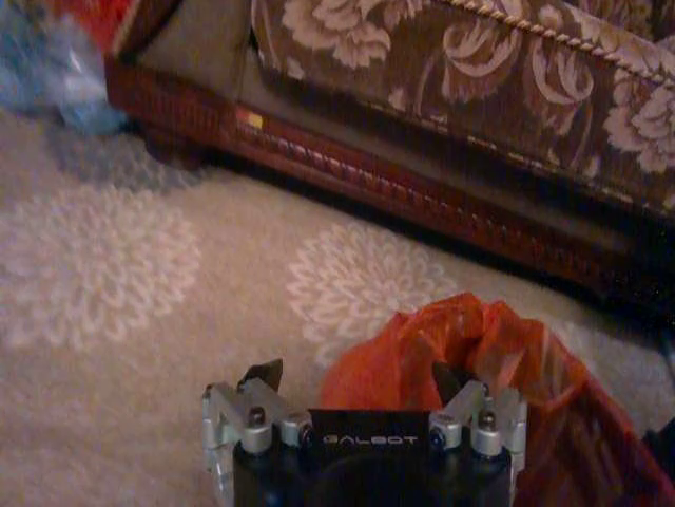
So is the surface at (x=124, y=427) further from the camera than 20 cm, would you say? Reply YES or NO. YES
